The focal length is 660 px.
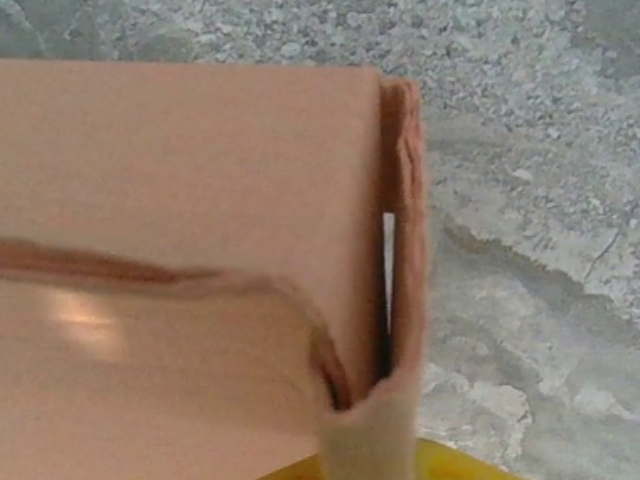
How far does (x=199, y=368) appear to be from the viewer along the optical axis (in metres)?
0.099

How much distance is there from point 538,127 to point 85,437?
96mm

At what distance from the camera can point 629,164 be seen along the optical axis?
0.119 meters

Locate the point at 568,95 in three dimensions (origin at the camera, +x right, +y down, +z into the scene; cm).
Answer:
(4.5, -2.6, 11.6)

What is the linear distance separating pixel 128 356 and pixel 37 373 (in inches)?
0.66

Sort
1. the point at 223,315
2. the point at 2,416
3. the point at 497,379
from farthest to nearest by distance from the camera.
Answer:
the point at 497,379 > the point at 2,416 > the point at 223,315

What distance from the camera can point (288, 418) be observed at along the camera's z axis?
0.337ft

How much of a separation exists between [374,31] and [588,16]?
38mm

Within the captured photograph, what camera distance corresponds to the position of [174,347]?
0.097 meters

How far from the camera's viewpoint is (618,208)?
121 millimetres

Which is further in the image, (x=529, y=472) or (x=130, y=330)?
(x=529, y=472)

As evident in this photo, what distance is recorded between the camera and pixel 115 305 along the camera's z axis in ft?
0.310

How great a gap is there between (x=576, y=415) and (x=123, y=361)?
0.090 m

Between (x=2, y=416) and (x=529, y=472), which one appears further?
(x=529, y=472)

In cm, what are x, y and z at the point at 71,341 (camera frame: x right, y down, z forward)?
(-3.7, 1.5, 10.0)

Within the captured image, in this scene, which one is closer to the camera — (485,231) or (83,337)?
(83,337)

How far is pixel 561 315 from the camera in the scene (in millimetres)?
128

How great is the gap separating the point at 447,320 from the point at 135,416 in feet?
0.197

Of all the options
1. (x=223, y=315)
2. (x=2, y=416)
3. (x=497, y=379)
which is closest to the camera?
(x=223, y=315)

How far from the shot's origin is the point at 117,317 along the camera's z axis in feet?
0.315

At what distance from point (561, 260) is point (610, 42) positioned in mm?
41

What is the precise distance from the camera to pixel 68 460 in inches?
4.62

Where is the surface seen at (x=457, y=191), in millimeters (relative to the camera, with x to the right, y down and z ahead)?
(26, -9, 123)
